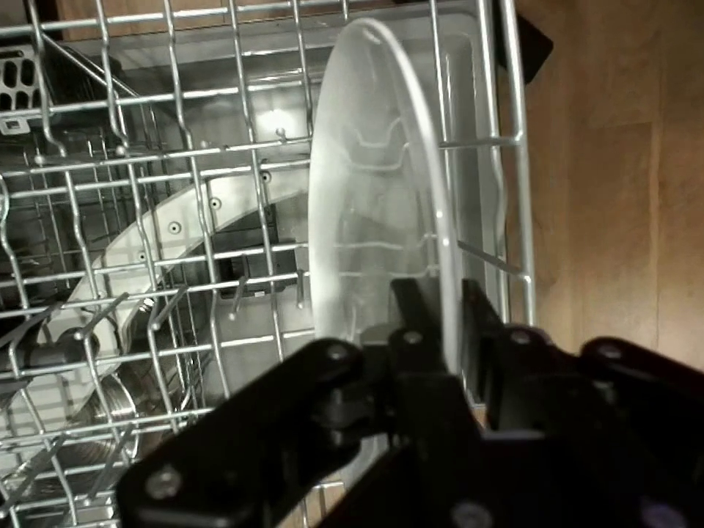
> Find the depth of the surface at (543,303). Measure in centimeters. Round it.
Approximately 108 centimeters.
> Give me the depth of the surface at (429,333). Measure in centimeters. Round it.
Approximately 13 centimeters.
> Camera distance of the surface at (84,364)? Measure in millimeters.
The depth is 354 millimeters.
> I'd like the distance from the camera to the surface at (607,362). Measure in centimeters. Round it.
The surface at (607,362) sits about 12 centimeters away.
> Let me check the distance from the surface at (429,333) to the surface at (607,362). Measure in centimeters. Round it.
I'd say 4 centimeters.
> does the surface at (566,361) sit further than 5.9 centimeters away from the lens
Yes.
